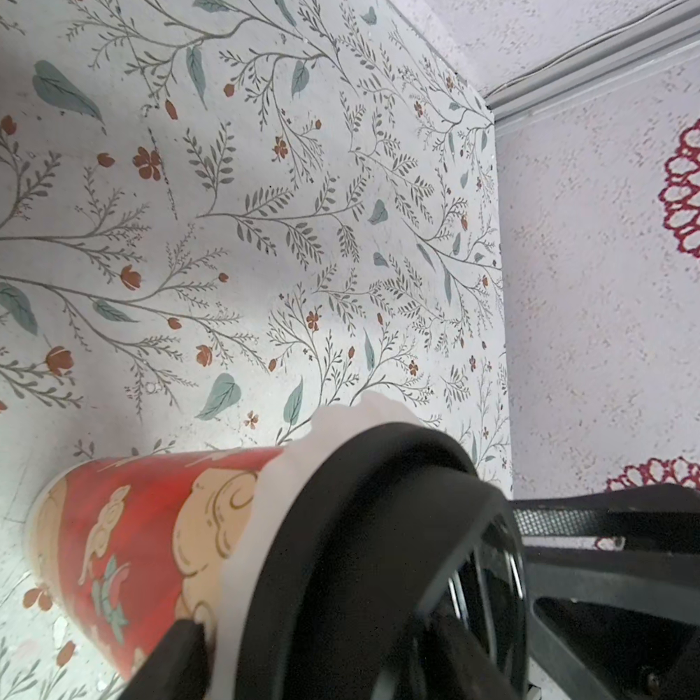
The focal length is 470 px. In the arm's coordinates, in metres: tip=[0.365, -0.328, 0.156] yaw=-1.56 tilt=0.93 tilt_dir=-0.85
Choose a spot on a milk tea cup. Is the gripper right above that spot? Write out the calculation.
Milk tea cup: at (136, 541)
Where the gripper would land: (68, 523)
Gap right in the image ≈ -0.015 m (measured parallel to the ground, though from here the point appears right of the landing spot)
Gap up in the image ≈ 0.012 m (measured parallel to the ground, though from here the point appears below the landing spot)
Image right, in the arm's axes = (cos(yaw), sin(yaw)) = (cos(-1.56), sin(-1.56)) = (0.011, -1.000)
Image up, in the arm's axes = (-sin(yaw), cos(yaw)) = (1.000, 0.011)
Move = gap right · image right + gap up · image up = -0.015 · (0.011, -1.000) + 0.012 · (1.000, 0.011) = (0.012, 0.015) m
New position = tip + move = (0.365, -0.328) + (0.012, 0.015) = (0.377, -0.313) m
Distance to move = √(0.012² + 0.015²) = 0.019 m
Lined up (within 0.02 m)? 0.019 < 0.02, so yes
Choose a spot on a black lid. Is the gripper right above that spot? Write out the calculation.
Black lid: at (340, 541)
Where the gripper would land: (68, 523)
Gap right in the image ≈ -0.005 m (measured parallel to the ground, though from here the point appears right of the landing spot)
Gap up in the image ≈ 0.021 m (measured parallel to the ground, though from here the point appears below the landing spot)
Image right, in the arm's axes = (cos(yaw), sin(yaw)) = (cos(-1.56), sin(-1.56)) = (0.011, -1.000)
Image up, in the arm's axes = (-sin(yaw), cos(yaw)) = (1.000, 0.011)
Move = gap right · image right + gap up · image up = -0.005 · (0.011, -1.000) + 0.021 · (1.000, 0.011) = (0.021, 0.005) m
New position = tip + move = (0.365, -0.328) + (0.021, 0.005) = (0.386, -0.323) m
Distance to move = √(0.021² + 0.005²) = 0.022 m
Lined up (within 0.02 m)? 0.022 ≥ 0.02, so no
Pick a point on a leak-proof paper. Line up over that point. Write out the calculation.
Leak-proof paper: at (291, 473)
Where the gripper would land: (68, 523)
Gap right in the image ≈ -0.007 m (measured parallel to the ground, though from here the point appears right of the landing spot)
Gap up in the image ≈ 0.032 m
Image right, in the arm's axes = (cos(yaw), sin(yaw)) = (cos(-1.56), sin(-1.56)) = (0.011, -1.000)
Image up, in the arm's axes = (-sin(yaw), cos(yaw)) = (1.000, 0.011)
Move = gap right · image right + gap up · image up = -0.007 · (0.011, -1.000) + 0.032 · (1.000, 0.011) = (0.032, 0.007) m
New position = tip + move = (0.365, -0.328) + (0.032, 0.007) = (0.397, -0.321) m
Distance to move = √(0.032² + 0.007²) = 0.033 m
Lined up before moving (within 0.02 m)? 0.033 ≥ 0.02, so no
